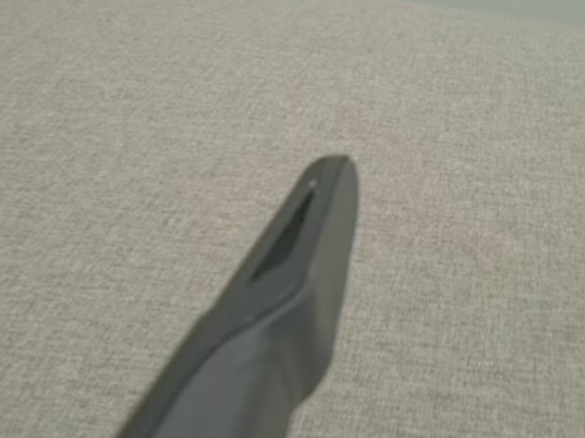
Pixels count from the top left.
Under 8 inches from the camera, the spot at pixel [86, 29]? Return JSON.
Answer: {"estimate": false}
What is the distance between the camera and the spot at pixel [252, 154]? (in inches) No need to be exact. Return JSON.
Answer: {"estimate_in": 12}
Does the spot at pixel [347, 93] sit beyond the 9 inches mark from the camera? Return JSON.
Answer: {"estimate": true}
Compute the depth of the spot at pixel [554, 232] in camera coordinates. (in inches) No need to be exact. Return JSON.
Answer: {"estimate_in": 10}
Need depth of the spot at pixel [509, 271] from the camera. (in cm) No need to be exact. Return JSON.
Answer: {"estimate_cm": 24}
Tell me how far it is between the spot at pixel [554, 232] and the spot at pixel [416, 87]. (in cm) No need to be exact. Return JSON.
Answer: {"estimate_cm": 11}
